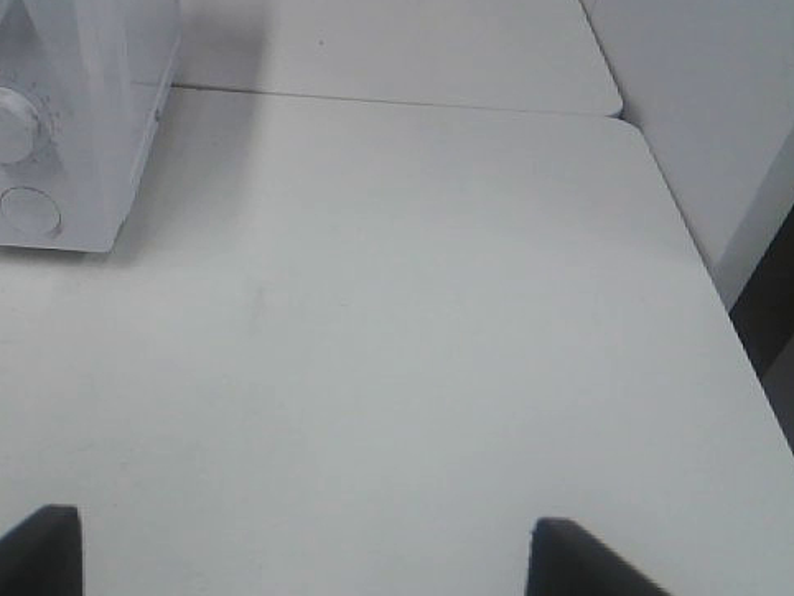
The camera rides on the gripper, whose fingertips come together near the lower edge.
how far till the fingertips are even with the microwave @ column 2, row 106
0.356 m
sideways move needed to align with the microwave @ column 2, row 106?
left by 0.157 m
